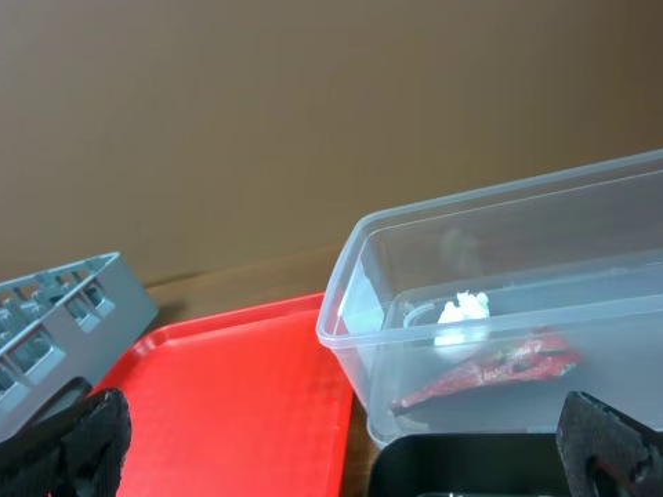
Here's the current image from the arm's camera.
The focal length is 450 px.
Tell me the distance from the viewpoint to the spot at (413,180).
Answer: 0.571 m
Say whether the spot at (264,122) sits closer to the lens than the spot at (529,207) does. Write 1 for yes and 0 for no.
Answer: 0
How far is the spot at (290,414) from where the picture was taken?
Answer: 0.364 m
